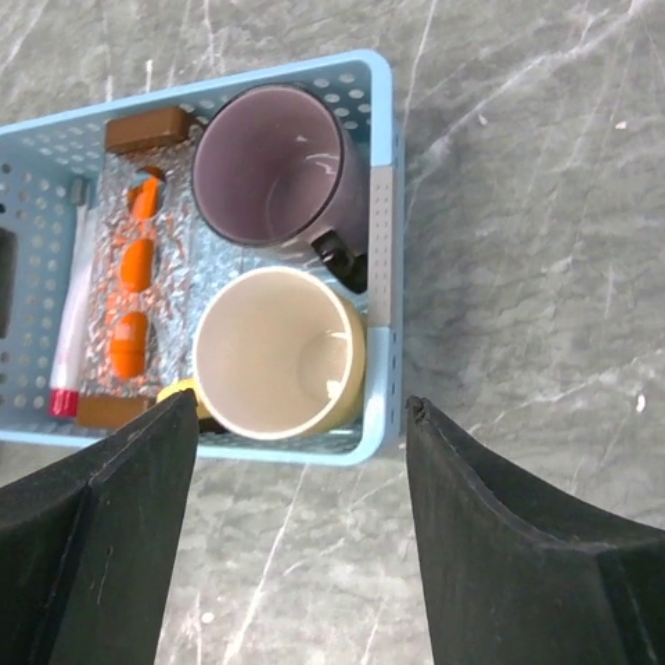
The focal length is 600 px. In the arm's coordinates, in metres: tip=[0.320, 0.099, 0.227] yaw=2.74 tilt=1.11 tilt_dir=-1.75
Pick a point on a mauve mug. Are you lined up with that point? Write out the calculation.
Mauve mug: at (279, 169)
Where the gripper would land if lowered straight down: (469, 428)
Offset right in the picture ~ -0.105 m
Offset up in the picture ~ 0.163 m
Picture right, in the arm's axes = (cos(yaw), sin(yaw)) = (cos(2.74), sin(2.74)) = (-0.920, 0.391)
Picture up, in the arm's axes = (-sin(yaw), cos(yaw)) = (-0.391, -0.920)
Move = offset right * picture right + offset up * picture up = -0.105 * (-0.920, 0.391) + 0.163 * (-0.391, -0.920) = (0.033, -0.191) m
Target = tip + move = (0.320, 0.099) + (0.033, -0.191) = (0.353, -0.092) m
Distance to move = sqrt(0.033**2 + (-0.191)**2) = 0.194 m
Lined up (within 0.02 m)? 0.194 >= 0.02, so no
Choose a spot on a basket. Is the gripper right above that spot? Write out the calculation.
Basket: at (39, 153)
Where the gripper would land if lowered straight down: (469, 428)
Offset right in the picture ~ -0.285 m
Offset up in the picture ~ 0.198 m
Picture right, in the arm's axes = (cos(yaw), sin(yaw)) = (cos(2.74), sin(2.74)) = (-0.920, 0.391)
Picture up, in the arm's axes = (-sin(yaw), cos(yaw)) = (-0.391, -0.920)
Move = offset right * picture right + offset up * picture up = -0.285 * (-0.920, 0.391) + 0.198 * (-0.391, -0.920) = (0.185, -0.294) m
Target = tip + move = (0.320, 0.099) + (0.185, -0.294) = (0.505, -0.195) m
Distance to move = sqrt(0.185**2 + (-0.294)**2) = 0.347 m
Lined up (within 0.02 m)? 0.347 >= 0.02, so no
